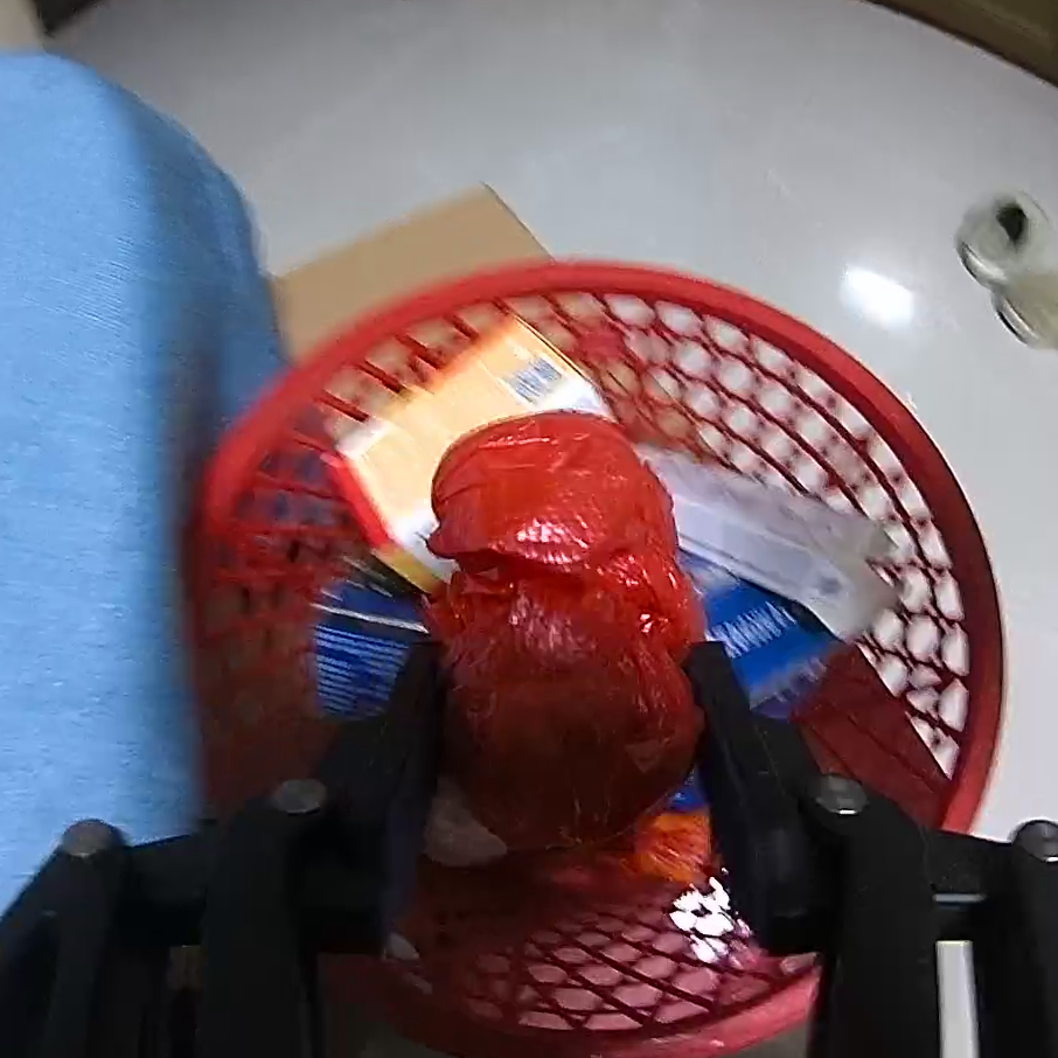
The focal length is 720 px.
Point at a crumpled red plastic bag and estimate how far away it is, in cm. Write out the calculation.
Location: (563, 612)
Edge pixels: (441, 647), (702, 610)
Span in the image = √((702 - 441)² + (647 - 610)²) = 264 px
Real span ≈ 4.2 cm
Depth = focal length × real span / span in the image = 720 × 4.2 / 264 = 11.5 cm
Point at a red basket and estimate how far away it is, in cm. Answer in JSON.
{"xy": [948, 493], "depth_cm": 20.5}
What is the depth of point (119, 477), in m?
0.147
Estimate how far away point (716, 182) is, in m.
1.110
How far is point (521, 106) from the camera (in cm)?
121.1
